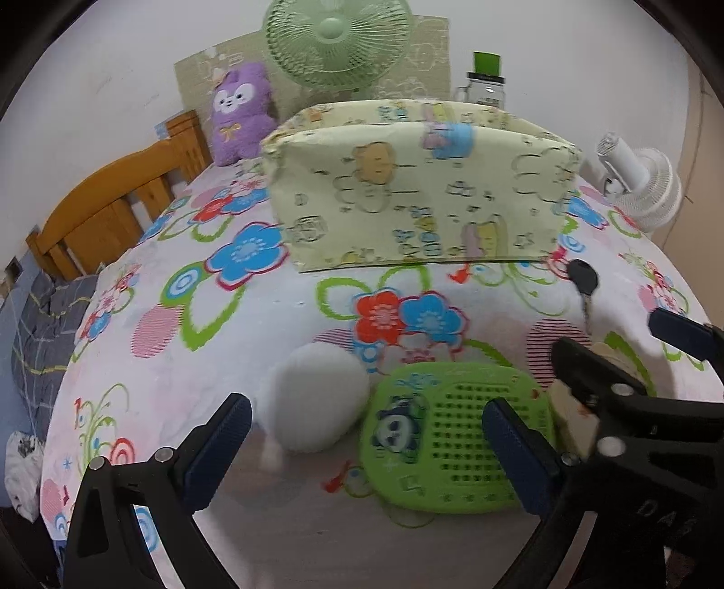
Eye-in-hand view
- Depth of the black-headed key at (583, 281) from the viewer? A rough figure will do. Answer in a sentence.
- Its depth is about 17 cm.
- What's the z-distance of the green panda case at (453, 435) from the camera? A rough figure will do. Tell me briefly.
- Roughly 11 cm from the viewpoint.
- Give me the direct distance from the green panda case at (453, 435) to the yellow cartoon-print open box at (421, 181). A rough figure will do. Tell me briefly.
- Looks like 13 cm.
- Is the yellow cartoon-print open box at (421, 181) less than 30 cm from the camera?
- yes
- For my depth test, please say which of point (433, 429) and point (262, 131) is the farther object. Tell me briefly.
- Point (262, 131).
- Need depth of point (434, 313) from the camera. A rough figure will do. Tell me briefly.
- Roughly 16 cm.
